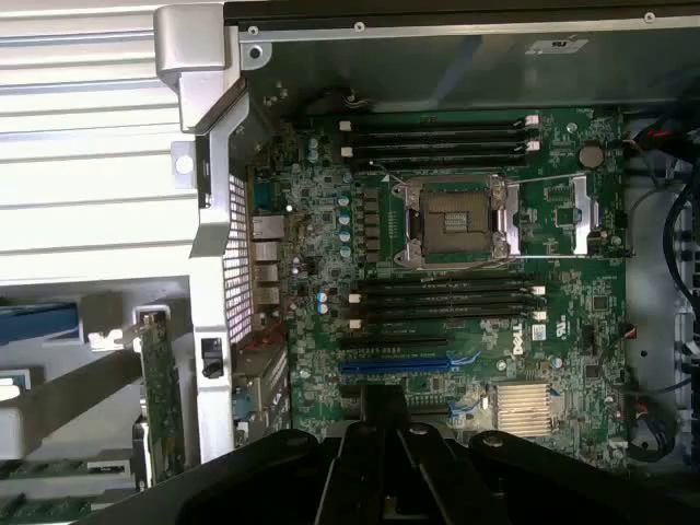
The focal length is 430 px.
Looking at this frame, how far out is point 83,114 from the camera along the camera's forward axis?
1.228ft

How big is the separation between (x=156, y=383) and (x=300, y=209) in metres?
0.171

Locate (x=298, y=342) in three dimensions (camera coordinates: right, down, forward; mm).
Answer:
(-43, 63, 359)

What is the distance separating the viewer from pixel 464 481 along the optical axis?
0.082 metres

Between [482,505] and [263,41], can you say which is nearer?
[482,505]

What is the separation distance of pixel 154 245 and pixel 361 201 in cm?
18.6

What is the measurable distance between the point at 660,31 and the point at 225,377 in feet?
0.942

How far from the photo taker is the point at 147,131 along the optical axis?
1.228 feet

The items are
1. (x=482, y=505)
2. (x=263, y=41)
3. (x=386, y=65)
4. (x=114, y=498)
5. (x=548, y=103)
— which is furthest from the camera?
(x=114, y=498)

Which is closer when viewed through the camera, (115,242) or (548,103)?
(548,103)

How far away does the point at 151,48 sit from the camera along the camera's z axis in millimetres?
372

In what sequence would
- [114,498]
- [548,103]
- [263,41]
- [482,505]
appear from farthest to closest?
1. [114,498]
2. [548,103]
3. [263,41]
4. [482,505]

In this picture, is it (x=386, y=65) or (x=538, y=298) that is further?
(x=538, y=298)

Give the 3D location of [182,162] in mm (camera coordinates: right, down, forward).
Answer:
(-86, -54, 220)

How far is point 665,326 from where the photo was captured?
355 mm

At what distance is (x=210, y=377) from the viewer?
0.208 metres

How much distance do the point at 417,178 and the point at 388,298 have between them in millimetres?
100

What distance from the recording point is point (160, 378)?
31.8 cm

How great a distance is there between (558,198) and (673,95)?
0.112 meters

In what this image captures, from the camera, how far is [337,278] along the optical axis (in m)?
0.356

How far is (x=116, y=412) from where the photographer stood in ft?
1.224

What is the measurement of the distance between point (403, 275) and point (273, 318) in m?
0.111

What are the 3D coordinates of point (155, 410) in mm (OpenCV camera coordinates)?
(-140, 104, 309)
